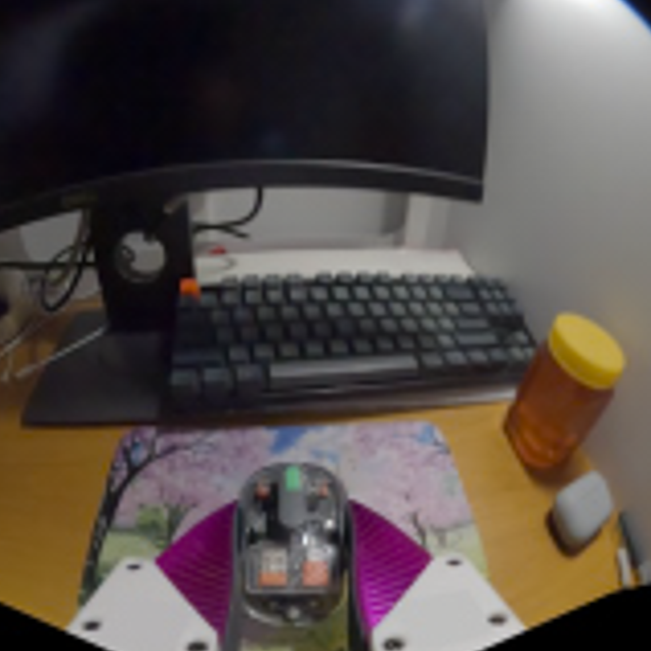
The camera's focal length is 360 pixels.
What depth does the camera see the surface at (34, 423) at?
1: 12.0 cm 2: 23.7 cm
2: 23.7 cm
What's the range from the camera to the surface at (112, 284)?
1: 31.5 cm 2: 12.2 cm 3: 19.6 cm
1: 31.5 cm
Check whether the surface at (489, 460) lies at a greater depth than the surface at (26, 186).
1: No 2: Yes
2: Yes
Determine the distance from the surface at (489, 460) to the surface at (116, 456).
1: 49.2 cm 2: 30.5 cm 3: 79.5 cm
2: 30.5 cm
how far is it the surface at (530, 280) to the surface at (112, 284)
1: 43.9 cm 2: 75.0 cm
1: 43.9 cm
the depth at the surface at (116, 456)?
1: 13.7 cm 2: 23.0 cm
2: 23.0 cm
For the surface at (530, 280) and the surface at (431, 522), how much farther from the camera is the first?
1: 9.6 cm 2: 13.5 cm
2: 13.5 cm
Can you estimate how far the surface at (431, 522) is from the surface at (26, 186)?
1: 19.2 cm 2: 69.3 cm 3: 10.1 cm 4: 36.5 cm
4: 36.5 cm
